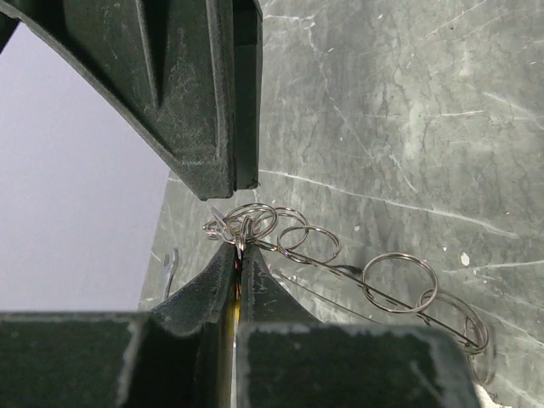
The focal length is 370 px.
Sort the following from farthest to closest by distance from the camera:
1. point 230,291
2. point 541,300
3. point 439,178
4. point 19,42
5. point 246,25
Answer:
point 19,42 > point 439,178 > point 541,300 > point 246,25 > point 230,291

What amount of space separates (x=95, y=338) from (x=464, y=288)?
250mm

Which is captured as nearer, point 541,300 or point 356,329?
point 356,329

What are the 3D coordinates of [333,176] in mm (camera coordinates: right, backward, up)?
(60, -362, 27)

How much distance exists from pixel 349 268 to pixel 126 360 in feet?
0.968

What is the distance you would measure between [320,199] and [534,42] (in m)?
0.200

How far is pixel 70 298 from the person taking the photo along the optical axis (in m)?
0.594

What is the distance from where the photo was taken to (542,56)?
0.243 meters

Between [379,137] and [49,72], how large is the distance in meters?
0.591

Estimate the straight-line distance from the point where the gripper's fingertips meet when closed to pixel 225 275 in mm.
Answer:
46

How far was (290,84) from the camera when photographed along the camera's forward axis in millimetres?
476

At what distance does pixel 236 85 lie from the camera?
0.155 m

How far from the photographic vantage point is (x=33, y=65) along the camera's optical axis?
60.7cm

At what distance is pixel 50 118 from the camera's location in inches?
24.15

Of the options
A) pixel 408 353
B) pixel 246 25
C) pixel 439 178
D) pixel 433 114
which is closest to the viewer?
pixel 408 353

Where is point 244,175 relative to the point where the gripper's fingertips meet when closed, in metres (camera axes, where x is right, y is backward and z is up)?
(0.000, -0.014, 0.031)

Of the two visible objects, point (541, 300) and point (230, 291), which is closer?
point (230, 291)

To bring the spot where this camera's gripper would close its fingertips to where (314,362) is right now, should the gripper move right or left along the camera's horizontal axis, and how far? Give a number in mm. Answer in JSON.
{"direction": "right", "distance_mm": 16}

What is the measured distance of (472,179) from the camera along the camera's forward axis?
254 millimetres

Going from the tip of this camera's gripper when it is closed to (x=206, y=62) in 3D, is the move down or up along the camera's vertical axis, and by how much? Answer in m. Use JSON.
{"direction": "up", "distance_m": 0.060}

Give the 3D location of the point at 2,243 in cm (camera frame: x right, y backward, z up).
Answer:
(-41.6, -54.4, -6.1)

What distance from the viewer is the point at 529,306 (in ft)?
0.679

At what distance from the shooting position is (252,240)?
0.141 m

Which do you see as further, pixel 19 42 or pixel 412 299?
pixel 19 42

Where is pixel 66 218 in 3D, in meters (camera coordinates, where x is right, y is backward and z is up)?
(-0.349, -0.607, -0.024)

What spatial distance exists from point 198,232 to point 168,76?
459 millimetres

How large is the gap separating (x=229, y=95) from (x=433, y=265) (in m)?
0.206
